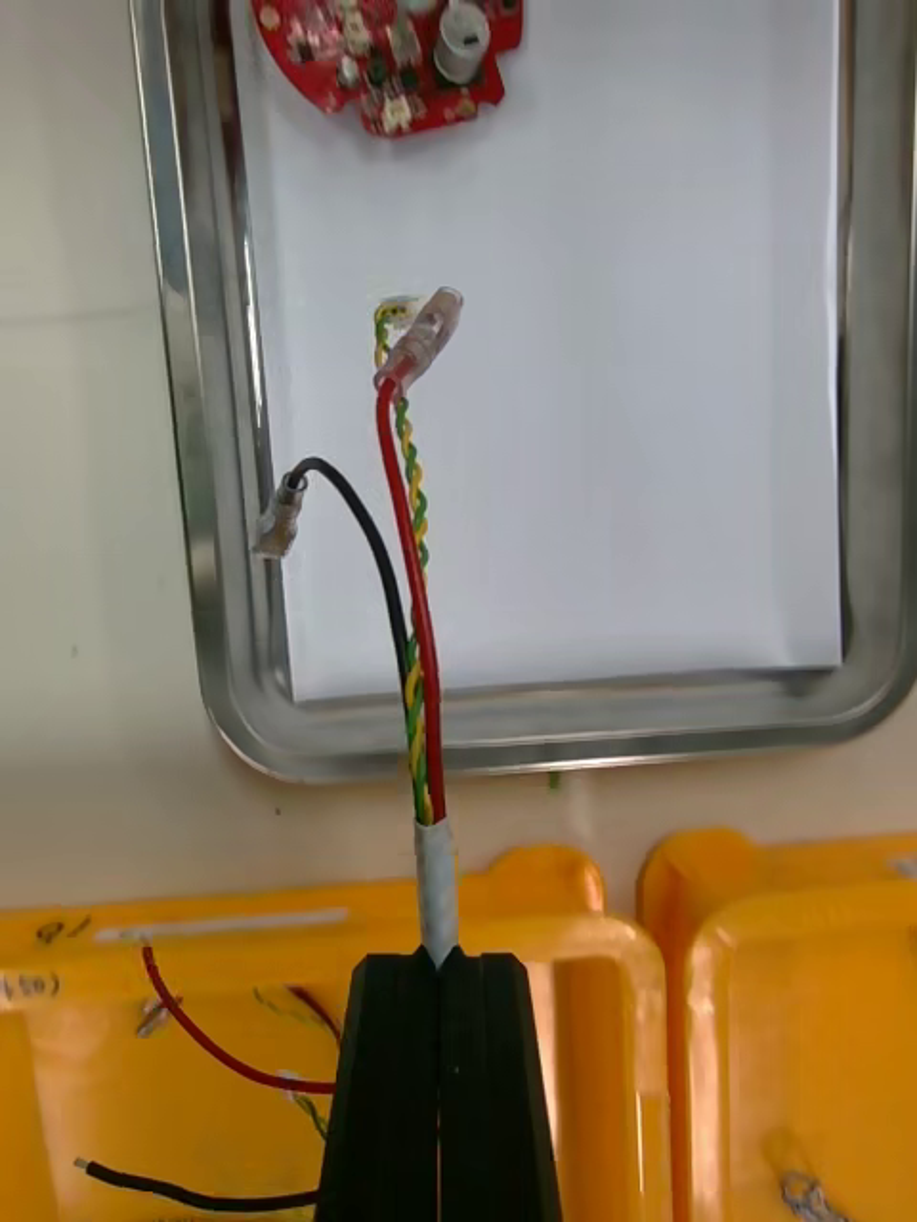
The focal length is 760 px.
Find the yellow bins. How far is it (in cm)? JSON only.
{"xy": [574, 919], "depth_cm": 24.0}
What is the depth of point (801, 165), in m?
0.27
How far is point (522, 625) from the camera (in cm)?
28.9
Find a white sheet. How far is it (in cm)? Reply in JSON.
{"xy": [633, 380], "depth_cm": 27.6}
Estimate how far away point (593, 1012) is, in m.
0.29
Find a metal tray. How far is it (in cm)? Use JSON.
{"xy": [207, 632], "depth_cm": 25.7}
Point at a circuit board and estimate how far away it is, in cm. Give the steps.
Location: (392, 48)
Endpoints: (281, 69), (499, 69)
Apparent size = 499 - 281 = 218 px
Physical size ≈ 7.3 cm
Depth = focal length · physical size / apparent size = 760 · 7.3 / 218 = 25.4 cm
